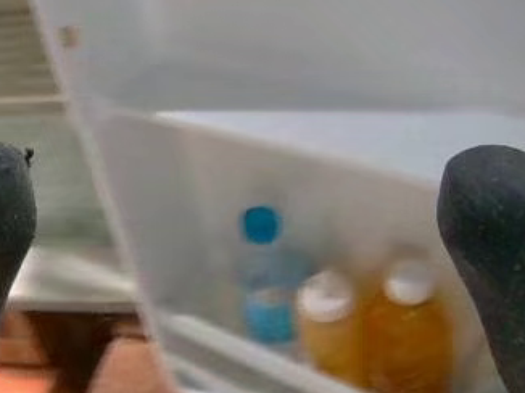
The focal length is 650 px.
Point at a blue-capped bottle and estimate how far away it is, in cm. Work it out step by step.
Position in the image: (276, 269)
Endpoints: (240, 274), (310, 274)
Size in pixels = 310 - 240 = 70 px
True size ≈ 5.7 cm
Depth = focal length × true size / size in pixels = 650 × 5.7 / 70 = 52.9 cm
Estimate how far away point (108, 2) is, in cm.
45.2
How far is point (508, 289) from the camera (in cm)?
8.4
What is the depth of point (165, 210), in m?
0.56
